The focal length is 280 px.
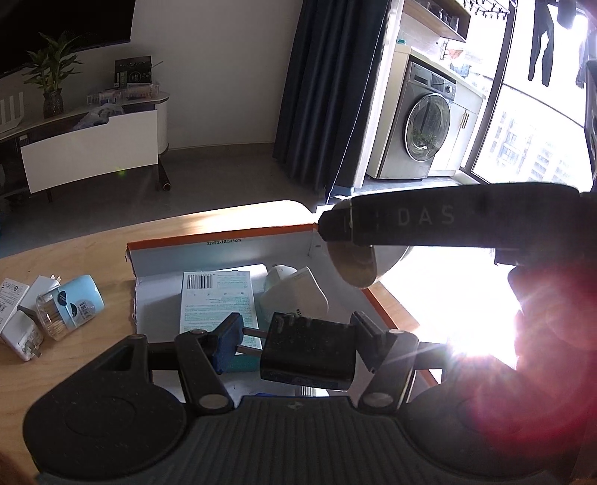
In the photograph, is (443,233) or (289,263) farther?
(289,263)

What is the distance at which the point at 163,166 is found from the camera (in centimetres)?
135.9

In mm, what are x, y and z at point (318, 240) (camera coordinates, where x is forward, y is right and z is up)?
(341, 25, 18)

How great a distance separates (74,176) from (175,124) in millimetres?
673

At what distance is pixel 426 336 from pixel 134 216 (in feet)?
3.67

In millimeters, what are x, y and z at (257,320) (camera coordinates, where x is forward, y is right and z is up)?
(242, -36, -58)

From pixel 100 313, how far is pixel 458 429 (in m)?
0.31

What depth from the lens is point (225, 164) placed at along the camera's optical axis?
4.859ft

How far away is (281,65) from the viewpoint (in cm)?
132.1

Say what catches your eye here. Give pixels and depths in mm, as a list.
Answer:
- small jar [77, 302]: 199 mm
- black charger [310, 350]: 119 mm
- cardboard box [224, 238]: 303 mm
- leaflet [216, 294]: 247 mm
- bench [75, 242]: 304 mm

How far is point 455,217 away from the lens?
6.8cm

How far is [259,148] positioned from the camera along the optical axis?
163.2cm

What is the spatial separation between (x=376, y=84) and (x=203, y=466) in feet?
4.38

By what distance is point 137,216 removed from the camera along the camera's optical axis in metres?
1.01

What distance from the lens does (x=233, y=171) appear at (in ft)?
4.66

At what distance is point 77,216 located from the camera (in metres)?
0.93

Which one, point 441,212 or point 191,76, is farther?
point 191,76

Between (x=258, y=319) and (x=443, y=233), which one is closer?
(x=443, y=233)
